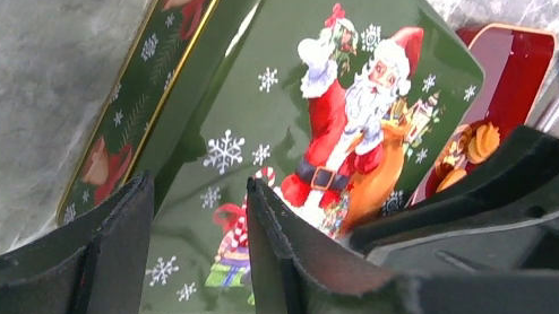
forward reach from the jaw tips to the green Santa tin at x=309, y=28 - 2 inches
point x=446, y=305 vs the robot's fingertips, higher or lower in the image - lower
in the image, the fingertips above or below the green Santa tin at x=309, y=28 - below
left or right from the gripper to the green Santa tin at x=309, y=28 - right
